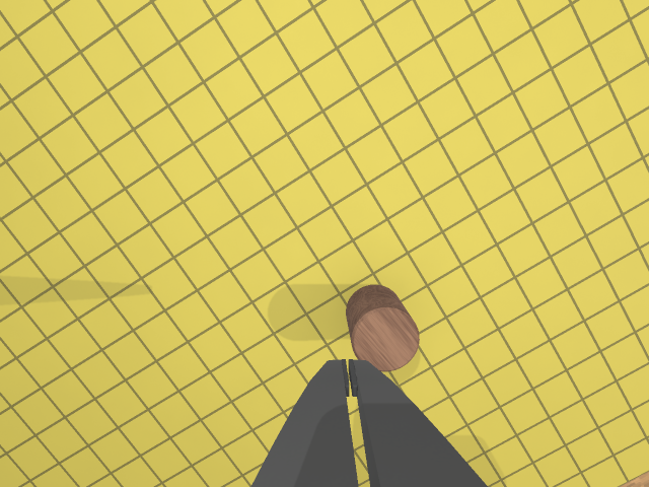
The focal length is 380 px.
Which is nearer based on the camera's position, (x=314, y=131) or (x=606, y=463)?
(x=314, y=131)

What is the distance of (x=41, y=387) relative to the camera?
0.24 meters

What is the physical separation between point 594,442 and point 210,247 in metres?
0.28

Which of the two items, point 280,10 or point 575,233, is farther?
point 575,233

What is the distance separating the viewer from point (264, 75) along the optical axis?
0.21 meters

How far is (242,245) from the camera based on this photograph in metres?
0.23

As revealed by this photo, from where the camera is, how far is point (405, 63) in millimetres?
211

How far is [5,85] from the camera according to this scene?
0.21m

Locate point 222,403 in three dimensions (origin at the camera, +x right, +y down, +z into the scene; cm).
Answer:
(-6.6, 10.3, 24.4)

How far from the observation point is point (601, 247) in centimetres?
23.0

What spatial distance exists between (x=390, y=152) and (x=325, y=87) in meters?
0.05

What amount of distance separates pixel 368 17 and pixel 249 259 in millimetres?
152

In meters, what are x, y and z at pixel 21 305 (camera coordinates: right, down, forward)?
(-0.186, 0.038, 0.232)

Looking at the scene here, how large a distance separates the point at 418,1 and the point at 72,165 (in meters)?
0.21

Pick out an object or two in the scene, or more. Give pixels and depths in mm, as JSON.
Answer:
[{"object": "cylinder", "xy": [381, 328], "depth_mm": 190}]

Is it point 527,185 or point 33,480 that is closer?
point 527,185

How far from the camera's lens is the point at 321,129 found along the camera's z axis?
0.22 m

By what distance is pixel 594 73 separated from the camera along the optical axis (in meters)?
0.21
